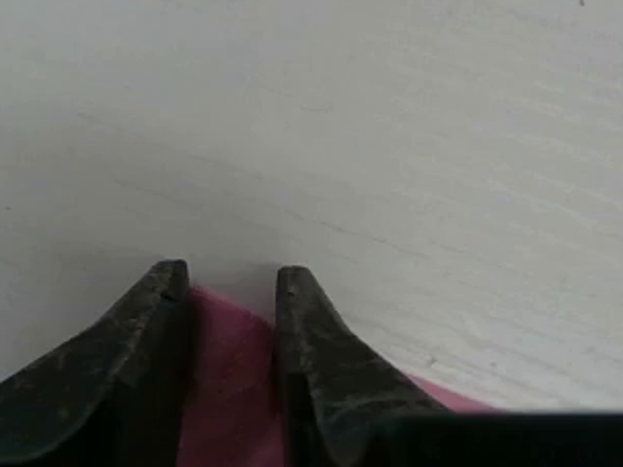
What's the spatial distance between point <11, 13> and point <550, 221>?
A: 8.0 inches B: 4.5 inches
B
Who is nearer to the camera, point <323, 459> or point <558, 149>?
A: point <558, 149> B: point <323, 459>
B
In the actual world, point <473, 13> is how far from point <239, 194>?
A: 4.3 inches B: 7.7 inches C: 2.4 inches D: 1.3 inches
C
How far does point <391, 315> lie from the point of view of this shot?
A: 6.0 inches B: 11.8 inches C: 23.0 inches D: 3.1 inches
A
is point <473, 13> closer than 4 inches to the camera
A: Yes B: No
B
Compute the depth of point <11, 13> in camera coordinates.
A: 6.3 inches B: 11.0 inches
A
